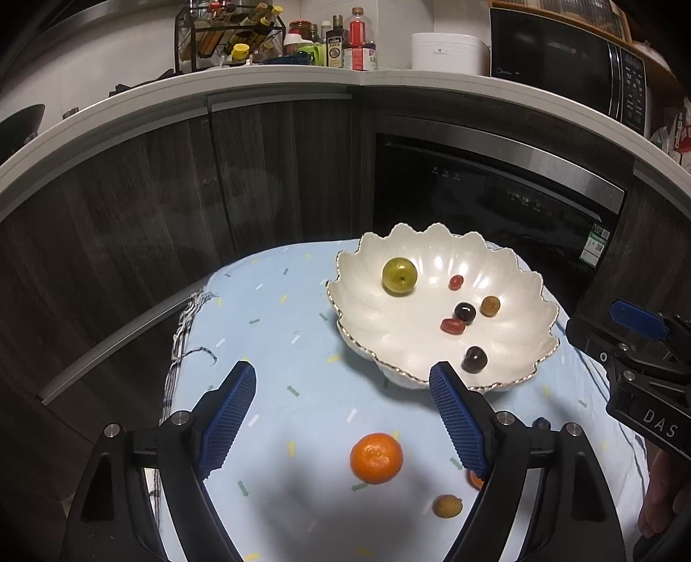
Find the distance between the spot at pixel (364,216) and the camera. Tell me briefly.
The spot at pixel (364,216) lies at roughly 75.8 cm from the camera.
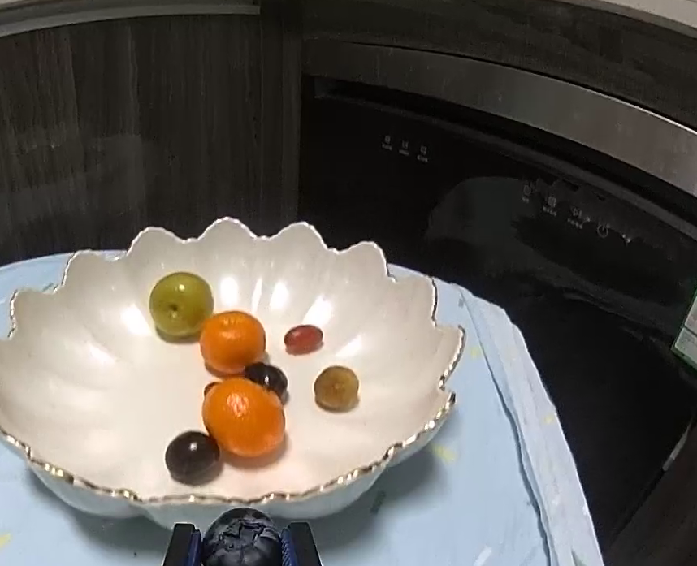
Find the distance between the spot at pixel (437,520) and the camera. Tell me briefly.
The spot at pixel (437,520) lies at roughly 24.2 cm from the camera.
